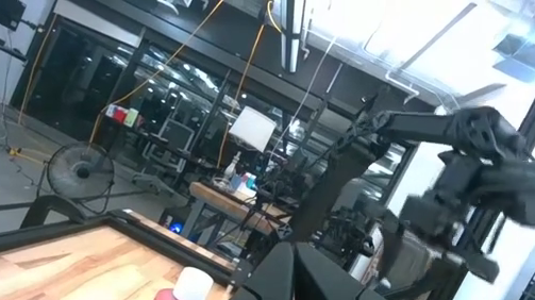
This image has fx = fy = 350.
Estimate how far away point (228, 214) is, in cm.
195.2
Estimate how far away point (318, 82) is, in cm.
387.0
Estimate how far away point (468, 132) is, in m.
0.44
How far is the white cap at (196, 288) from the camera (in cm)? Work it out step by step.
True size: about 2.7 cm
Opposite edges: (178, 280), (208, 294)
Size in the image = sqrt((208 - 178)^2 + (294 - 280)^2) = 33 px
Depth = focal length * true size / size in the image = 350 * 2.7 / 33 = 28.6 cm
